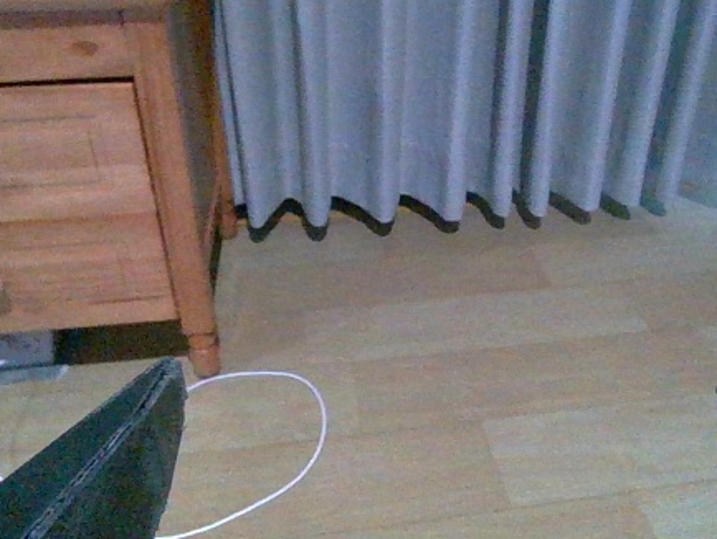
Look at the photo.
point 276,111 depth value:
105 cm.
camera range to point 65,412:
86 cm.
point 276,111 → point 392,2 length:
26 cm.
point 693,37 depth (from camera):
99 cm.
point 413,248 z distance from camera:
116 cm.
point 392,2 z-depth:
92 cm.
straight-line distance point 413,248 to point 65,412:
60 cm.
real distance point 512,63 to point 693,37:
29 cm.
